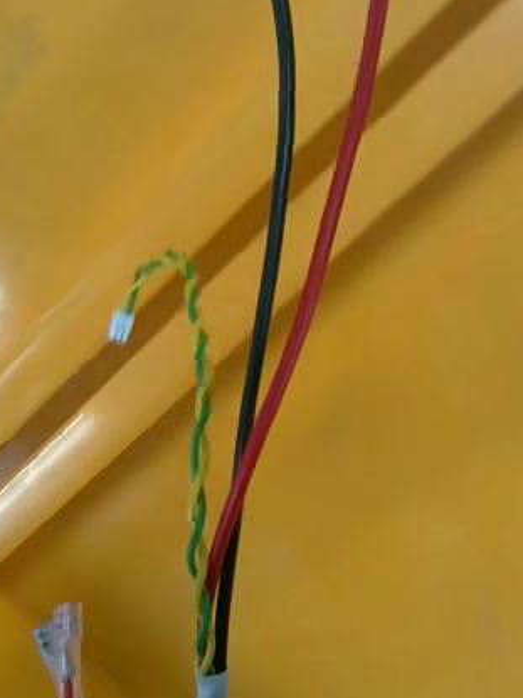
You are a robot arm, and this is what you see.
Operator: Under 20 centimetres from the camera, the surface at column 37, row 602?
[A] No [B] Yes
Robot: A
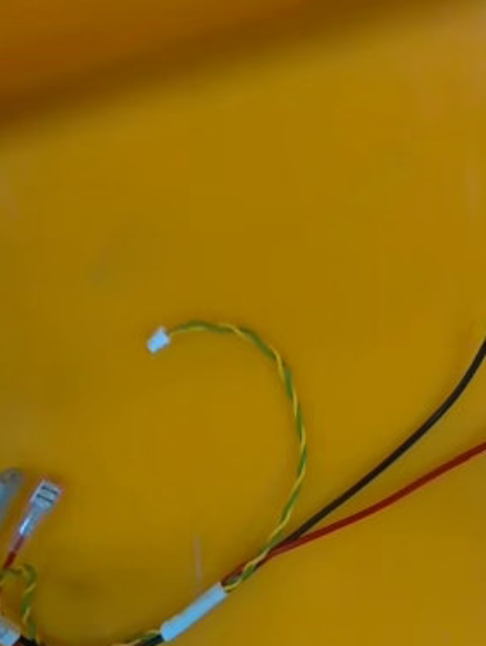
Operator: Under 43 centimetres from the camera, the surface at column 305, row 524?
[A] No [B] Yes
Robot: B
